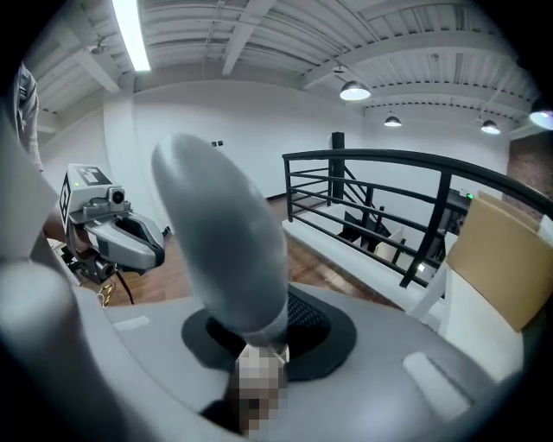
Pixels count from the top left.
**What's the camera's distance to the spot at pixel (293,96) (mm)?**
2365

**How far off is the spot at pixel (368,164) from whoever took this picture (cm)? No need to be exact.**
451

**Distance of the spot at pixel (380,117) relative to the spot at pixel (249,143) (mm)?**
5221

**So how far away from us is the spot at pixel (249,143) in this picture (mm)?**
2388

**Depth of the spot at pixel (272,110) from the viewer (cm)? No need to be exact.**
232

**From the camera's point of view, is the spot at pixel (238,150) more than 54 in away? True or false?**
True

